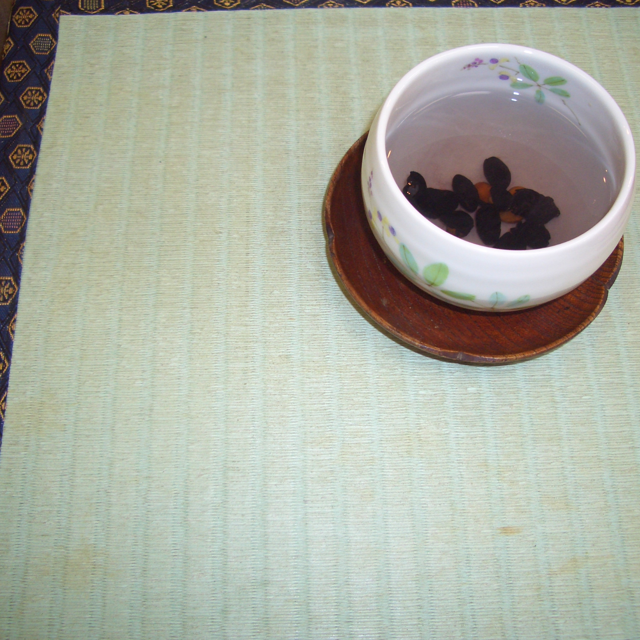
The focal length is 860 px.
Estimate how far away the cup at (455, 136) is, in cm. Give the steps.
Edge pixels: (361, 172), (636, 172)
Real size: about 10.4 cm
Apparent size = 636 - 361 = 275 px
Distance from the camera = focal length * real size / apparent size = 860 * 10.4 / 275 = 32.5 cm
